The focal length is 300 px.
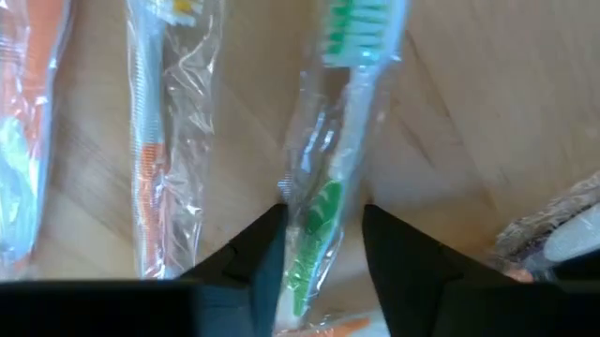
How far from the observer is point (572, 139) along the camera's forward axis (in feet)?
0.283

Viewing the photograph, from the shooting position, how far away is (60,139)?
0.260 ft

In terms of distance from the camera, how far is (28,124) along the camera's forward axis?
0.077 meters

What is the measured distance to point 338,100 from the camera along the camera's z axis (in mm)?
79

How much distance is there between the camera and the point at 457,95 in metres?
0.078

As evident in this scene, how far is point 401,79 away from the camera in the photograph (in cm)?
7.5

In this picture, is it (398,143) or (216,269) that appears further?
(398,143)

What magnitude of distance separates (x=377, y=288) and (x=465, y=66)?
67 mm

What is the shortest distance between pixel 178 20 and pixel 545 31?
0.282 feet

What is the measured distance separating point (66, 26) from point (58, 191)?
0.154ft

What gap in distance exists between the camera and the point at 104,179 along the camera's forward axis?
0.280ft

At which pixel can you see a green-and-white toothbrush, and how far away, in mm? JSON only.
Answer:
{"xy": [352, 84], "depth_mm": 76}

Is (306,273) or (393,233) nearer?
(393,233)

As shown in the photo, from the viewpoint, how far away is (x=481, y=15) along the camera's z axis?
70 millimetres

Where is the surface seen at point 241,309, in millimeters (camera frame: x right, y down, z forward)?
(-9, 24, 51)

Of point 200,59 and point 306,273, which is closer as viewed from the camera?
point 200,59

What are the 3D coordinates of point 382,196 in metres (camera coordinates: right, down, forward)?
(0.026, 0.009, 0.093)

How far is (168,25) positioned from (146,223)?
0.058m
